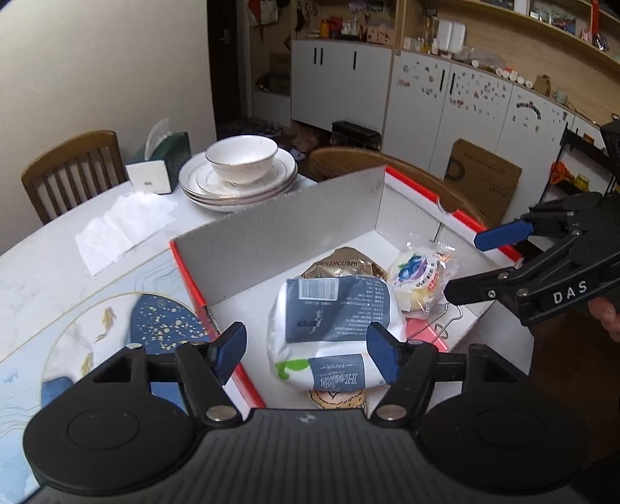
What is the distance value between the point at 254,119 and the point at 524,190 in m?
2.643

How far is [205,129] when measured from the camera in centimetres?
125.5

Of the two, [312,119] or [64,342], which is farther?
[312,119]

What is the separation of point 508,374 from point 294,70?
271.0 centimetres

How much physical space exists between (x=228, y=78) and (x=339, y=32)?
1286 mm

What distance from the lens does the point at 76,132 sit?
791 mm

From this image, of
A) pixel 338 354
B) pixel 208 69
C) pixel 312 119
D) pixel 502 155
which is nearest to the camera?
pixel 338 354

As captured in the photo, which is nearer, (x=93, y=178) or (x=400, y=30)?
(x=93, y=178)

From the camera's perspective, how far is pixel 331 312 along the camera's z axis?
0.727ft

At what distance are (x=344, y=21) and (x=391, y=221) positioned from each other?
2500mm

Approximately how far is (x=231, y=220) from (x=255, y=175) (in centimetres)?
18.3

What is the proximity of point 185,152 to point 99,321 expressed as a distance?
40.2 cm

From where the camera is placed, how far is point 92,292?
32.3 centimetres

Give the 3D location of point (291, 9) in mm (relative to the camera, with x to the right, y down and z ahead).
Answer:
(-130, -2182, 1848)

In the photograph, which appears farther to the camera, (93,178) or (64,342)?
(93,178)

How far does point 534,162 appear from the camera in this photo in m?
1.220

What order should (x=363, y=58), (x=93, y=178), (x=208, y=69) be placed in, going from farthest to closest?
(x=363, y=58), (x=208, y=69), (x=93, y=178)

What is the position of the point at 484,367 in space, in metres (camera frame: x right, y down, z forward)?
(0.059, 0.036, 0.078)

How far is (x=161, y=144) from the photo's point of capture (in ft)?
1.596

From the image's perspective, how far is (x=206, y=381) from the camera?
0.231ft

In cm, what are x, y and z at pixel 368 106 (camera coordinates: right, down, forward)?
(45.2, -112.0, 189.5)

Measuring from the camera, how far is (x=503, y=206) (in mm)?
1418

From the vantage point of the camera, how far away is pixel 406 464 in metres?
0.043
